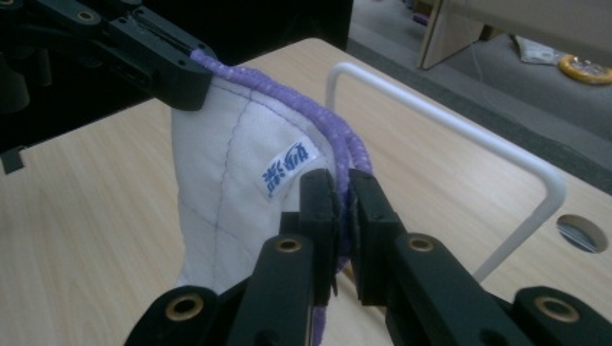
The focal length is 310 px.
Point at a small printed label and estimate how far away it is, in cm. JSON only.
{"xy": [289, 162], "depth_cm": 11.0}
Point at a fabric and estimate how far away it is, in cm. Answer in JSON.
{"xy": [261, 136], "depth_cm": 11.7}
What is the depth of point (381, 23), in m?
2.10
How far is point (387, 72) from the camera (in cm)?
170.8
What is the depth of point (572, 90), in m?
1.62
